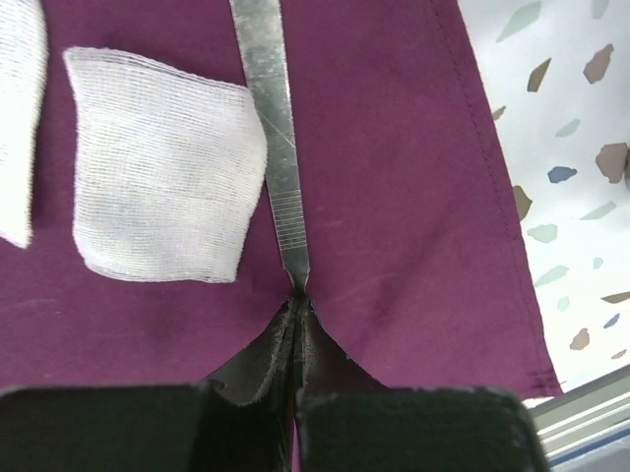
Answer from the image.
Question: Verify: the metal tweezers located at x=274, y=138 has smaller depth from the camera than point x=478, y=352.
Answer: yes

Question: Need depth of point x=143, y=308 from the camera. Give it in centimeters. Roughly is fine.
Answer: I'd say 14 cm.

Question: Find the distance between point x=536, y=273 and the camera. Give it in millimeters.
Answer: The camera is 172 mm from point x=536, y=273.

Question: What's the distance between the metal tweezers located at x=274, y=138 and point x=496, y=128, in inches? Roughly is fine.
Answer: Roughly 3 in.

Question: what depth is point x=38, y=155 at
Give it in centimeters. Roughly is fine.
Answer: The depth is 10 cm.

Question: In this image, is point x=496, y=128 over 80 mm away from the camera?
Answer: yes

